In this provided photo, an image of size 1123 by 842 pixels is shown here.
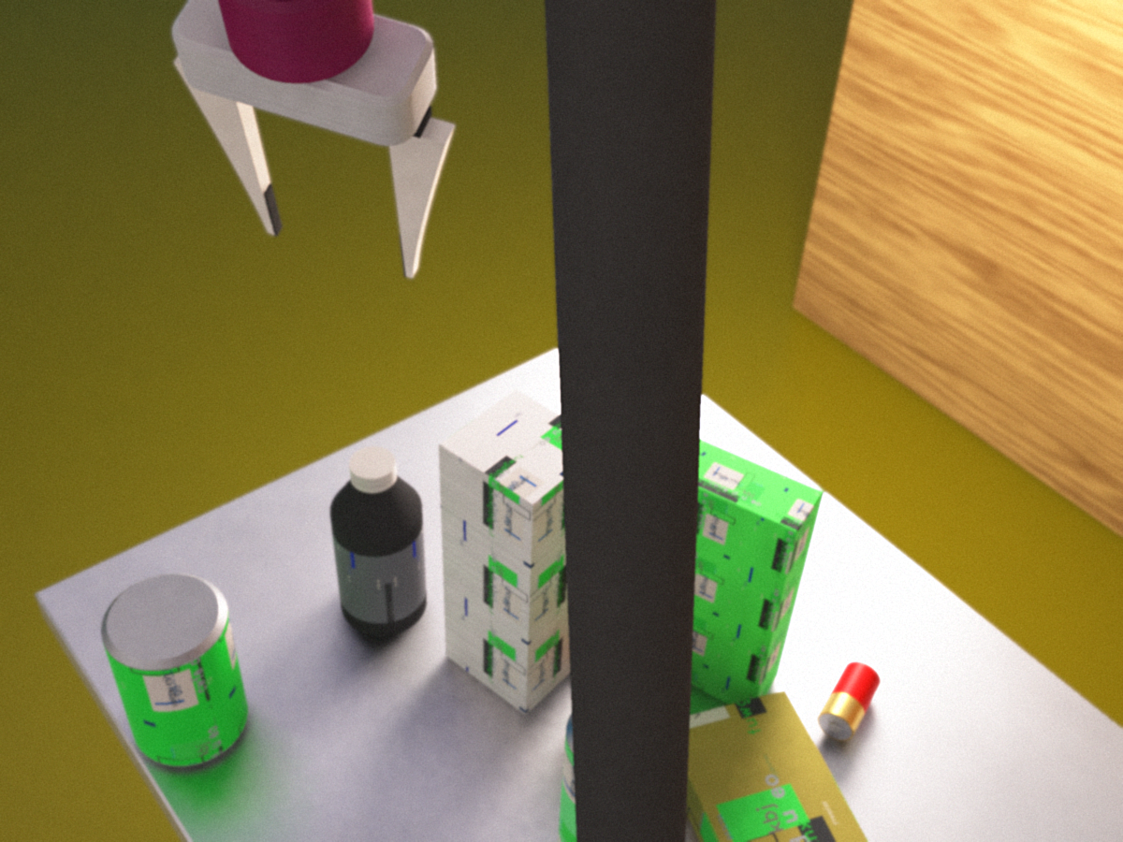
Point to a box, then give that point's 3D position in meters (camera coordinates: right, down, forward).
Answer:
[746, 571], at (0.113, 0.092, 0.793)

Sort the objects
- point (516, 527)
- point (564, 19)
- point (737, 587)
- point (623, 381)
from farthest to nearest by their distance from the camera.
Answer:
point (737, 587), point (516, 527), point (623, 381), point (564, 19)

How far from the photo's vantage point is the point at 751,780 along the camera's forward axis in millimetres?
801

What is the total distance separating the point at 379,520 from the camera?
84.3cm

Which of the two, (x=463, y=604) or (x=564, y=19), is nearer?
(x=564, y=19)

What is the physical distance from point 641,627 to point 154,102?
281.7cm

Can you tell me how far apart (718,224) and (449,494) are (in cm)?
197.0

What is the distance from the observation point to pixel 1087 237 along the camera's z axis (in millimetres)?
1879

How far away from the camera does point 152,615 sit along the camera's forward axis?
2.560 ft

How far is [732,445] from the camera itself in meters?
1.070

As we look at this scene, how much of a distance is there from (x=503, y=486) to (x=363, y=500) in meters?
0.139

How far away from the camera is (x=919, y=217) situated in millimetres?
2119

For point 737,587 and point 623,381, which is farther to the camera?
point 737,587

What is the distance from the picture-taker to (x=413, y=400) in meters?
2.227

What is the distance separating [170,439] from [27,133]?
107.9cm

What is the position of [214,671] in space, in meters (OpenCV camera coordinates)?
(-0.210, 0.152, 0.784)

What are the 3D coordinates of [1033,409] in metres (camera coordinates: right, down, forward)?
(0.762, -0.019, 2.090)

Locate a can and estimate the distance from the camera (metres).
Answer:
(176, 668), 0.760 metres

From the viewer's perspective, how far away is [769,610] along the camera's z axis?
802 millimetres
